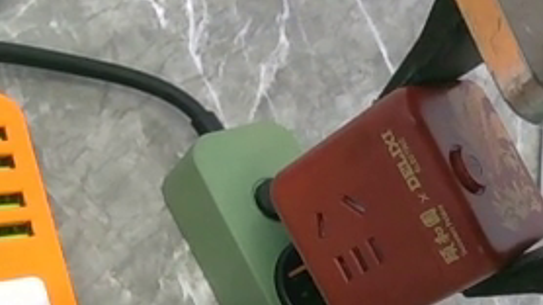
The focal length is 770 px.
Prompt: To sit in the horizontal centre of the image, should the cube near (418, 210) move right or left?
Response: left

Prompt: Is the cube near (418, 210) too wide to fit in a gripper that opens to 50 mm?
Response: yes

